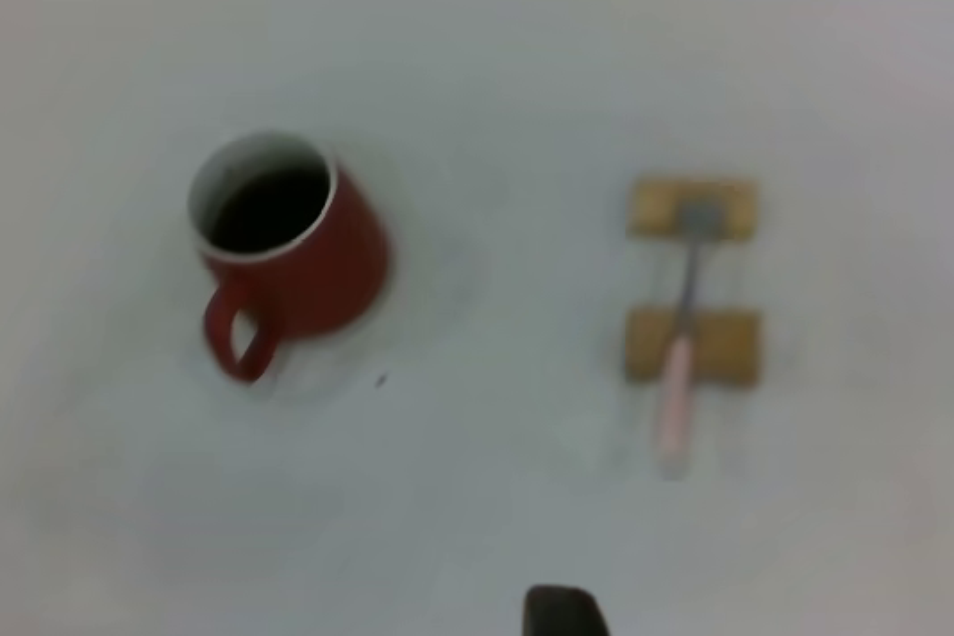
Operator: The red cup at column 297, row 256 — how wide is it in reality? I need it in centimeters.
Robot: About 8.6 centimeters.
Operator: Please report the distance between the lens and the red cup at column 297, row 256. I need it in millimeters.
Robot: Depth: 509 millimeters.
